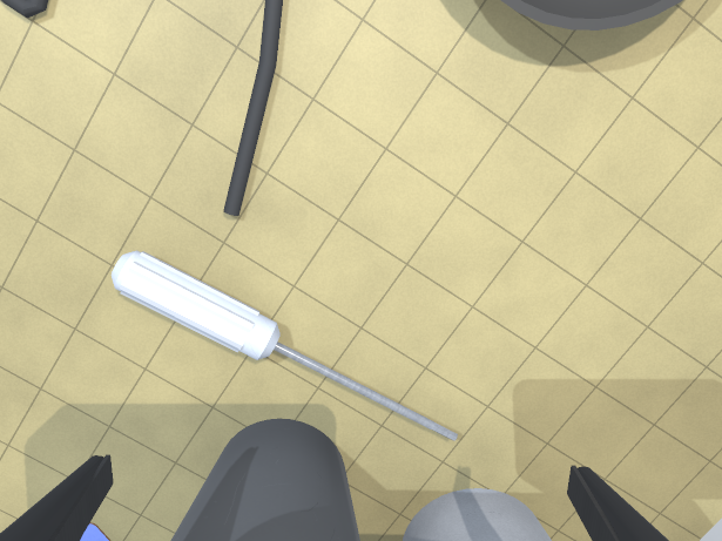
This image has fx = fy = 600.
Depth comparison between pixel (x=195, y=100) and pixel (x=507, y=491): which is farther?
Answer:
Pixel (x=507, y=491) lies farther out.
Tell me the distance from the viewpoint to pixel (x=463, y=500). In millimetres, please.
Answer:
Its depth is about 228 mm.
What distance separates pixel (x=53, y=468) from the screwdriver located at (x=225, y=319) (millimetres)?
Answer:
It's about 100 mm.
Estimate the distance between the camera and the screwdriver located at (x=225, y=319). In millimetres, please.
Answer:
197 mm.
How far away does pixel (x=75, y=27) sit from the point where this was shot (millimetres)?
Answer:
Close to 185 mm.
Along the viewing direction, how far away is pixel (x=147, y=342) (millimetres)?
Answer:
Roughly 214 mm.
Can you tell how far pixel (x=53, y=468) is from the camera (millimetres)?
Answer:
Close to 228 mm.
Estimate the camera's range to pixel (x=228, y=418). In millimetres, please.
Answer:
It's 224 mm away.
